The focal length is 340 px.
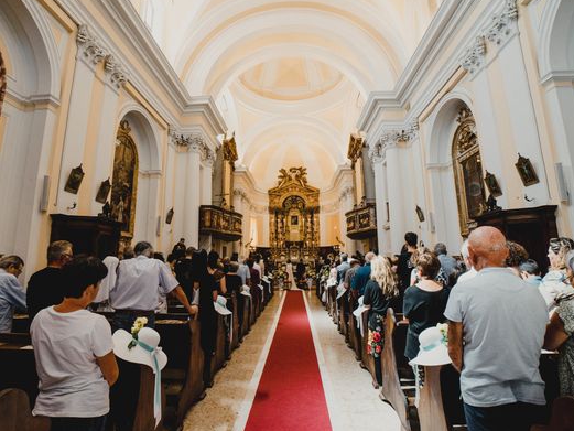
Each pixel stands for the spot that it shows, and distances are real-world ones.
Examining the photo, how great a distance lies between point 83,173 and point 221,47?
7480mm

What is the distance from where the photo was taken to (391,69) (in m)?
10.6

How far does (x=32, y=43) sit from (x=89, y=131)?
154 cm

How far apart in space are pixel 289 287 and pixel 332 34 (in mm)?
11318

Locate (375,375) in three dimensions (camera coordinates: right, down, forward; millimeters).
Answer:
(1019, 1846, 3967)

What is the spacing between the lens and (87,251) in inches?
202

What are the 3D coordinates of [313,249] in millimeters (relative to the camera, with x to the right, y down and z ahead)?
(1772, 2276, 22748)

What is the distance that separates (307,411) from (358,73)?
11646 millimetres

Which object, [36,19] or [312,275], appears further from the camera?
[312,275]

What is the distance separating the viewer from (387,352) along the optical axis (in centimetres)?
338

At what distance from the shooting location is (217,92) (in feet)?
39.7

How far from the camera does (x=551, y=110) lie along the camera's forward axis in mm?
4622

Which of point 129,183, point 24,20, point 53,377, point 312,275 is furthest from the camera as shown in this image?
point 312,275

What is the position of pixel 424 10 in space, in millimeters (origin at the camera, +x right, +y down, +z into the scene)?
(3750, -5596, 9027)

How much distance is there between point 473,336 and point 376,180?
10.2m

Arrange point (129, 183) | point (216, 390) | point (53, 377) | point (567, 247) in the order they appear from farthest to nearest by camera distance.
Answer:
point (129, 183), point (216, 390), point (567, 247), point (53, 377)

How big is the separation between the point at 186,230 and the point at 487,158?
785cm

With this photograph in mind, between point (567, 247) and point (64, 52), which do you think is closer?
point (567, 247)

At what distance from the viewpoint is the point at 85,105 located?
572cm

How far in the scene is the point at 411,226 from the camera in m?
9.62

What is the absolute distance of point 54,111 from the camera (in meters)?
5.04

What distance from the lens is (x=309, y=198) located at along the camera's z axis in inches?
932

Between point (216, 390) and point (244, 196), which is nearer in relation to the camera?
point (216, 390)
